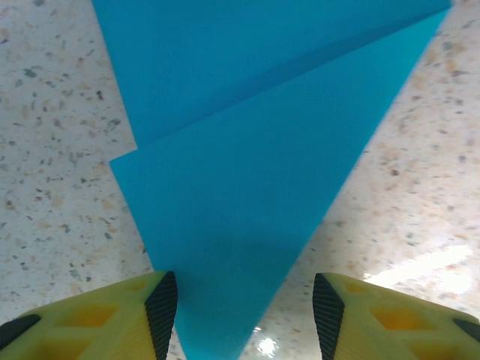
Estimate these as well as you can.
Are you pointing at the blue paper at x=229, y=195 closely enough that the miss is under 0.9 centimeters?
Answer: no
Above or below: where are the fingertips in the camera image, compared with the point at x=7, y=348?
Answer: above
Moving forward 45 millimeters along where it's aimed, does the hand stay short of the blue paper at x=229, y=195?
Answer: no
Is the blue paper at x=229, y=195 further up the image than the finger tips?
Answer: yes
